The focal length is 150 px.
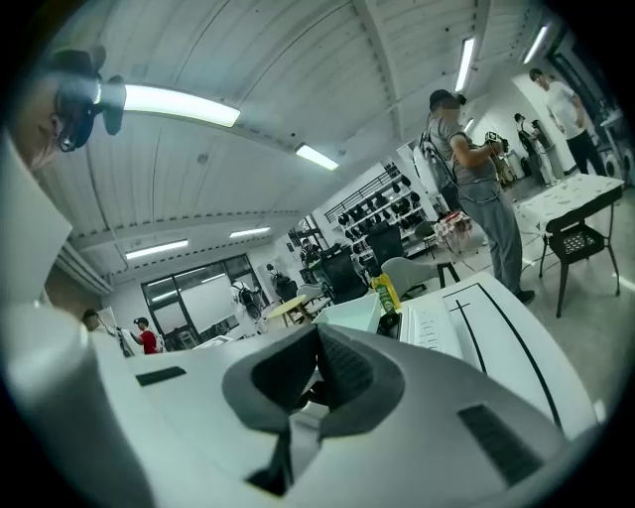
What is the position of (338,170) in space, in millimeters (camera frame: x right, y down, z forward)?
(483, -2001, 3334)

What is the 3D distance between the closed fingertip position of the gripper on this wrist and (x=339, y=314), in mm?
281

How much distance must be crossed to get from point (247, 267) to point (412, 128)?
18.409 ft

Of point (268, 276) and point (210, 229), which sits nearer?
point (210, 229)

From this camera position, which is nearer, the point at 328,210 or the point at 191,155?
the point at 191,155

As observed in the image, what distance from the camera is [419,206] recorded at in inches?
105.34

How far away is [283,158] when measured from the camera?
221.3 centimetres

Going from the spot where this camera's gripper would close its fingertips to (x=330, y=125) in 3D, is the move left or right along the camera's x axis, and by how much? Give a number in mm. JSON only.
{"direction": "right", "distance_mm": 198}

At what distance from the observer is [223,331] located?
3295mm

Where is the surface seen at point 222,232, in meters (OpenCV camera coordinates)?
(-2.308, -0.495, 3.246)

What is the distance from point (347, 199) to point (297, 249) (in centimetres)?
223.8

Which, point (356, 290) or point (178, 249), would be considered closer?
point (356, 290)

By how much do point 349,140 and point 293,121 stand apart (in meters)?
1.342

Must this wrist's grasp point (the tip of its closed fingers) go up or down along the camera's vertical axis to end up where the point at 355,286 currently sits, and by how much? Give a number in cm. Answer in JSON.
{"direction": "down", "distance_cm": 41.3}

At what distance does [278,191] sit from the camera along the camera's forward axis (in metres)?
3.135

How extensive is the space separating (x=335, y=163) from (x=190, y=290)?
4.507 m

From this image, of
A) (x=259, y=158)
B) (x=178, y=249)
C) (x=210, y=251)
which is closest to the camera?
(x=259, y=158)

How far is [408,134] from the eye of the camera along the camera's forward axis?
8.861 feet

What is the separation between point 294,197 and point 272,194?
74.9 centimetres

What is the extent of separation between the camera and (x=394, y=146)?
2.940m

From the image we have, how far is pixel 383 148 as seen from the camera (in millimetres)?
3072

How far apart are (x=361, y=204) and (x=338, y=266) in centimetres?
176.3

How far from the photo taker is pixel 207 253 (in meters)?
3.503

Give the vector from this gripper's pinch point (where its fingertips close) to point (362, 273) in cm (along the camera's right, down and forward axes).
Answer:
(63.8, 23.7, 199.7)

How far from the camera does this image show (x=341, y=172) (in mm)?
3489

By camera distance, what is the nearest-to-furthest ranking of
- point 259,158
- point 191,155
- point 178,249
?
point 191,155
point 259,158
point 178,249

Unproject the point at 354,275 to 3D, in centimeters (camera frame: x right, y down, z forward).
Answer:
(51.4, 31.6, 210.2)
